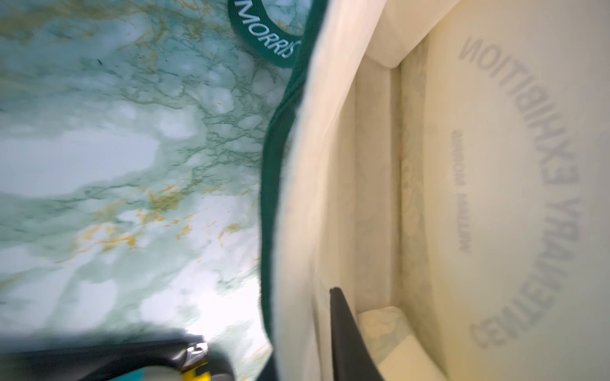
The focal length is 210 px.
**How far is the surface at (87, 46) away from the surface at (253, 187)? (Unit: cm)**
About 14.6 centimetres apart.

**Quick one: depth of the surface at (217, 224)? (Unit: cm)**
Looks like 19.7 centimetres.

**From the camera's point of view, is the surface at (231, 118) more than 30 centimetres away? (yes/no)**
No

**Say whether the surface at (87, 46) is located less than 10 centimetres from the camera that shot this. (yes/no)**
No

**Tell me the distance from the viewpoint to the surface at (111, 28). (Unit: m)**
Looks like 0.147 metres.

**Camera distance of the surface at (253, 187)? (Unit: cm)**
Somewhere near 21.5 centimetres.

